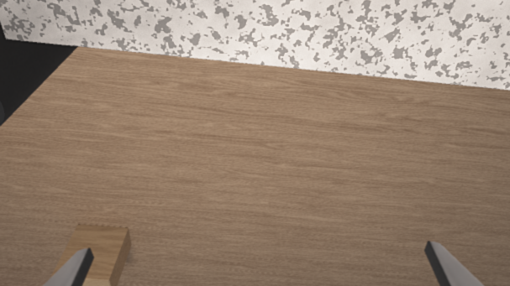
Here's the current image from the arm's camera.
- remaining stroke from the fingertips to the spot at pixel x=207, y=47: 29 cm
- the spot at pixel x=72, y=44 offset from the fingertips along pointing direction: 30 cm
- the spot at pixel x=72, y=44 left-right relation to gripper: Left
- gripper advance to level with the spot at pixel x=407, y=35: 29 cm
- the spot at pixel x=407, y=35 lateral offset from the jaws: 15 cm to the right
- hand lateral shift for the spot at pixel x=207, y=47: 5 cm to the left
